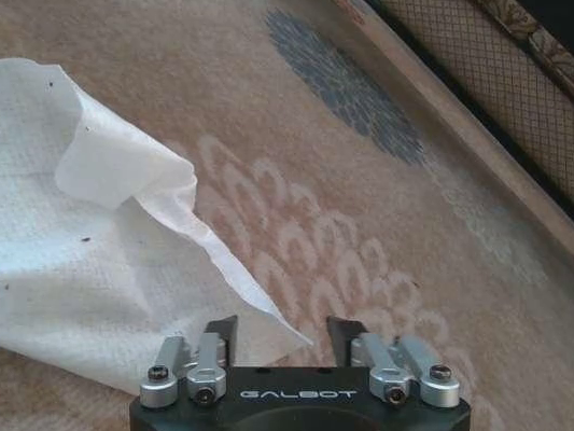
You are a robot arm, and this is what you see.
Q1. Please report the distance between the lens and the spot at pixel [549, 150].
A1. 1.607 metres

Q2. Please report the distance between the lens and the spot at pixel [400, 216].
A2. 0.522 metres

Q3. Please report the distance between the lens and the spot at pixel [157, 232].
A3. 0.223 metres

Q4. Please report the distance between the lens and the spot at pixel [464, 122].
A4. 1.427 metres

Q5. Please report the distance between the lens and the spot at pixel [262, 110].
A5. 0.461 metres

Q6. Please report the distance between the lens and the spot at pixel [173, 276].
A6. 0.218 metres

